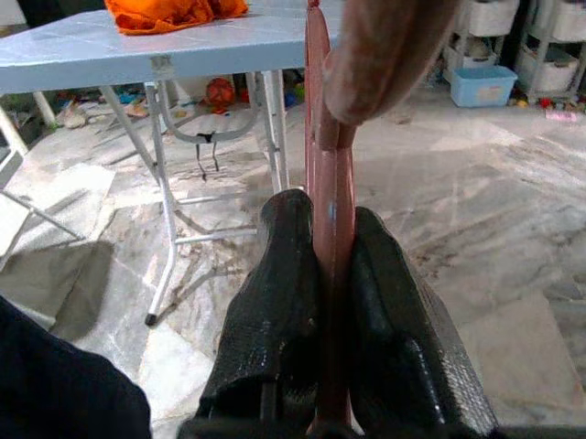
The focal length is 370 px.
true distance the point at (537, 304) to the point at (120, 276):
1.256 metres
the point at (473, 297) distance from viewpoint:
1.046 metres
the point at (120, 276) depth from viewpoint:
1.230 metres
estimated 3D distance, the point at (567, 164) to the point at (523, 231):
0.574 metres
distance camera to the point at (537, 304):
1.014 metres
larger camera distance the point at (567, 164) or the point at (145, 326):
the point at (567, 164)
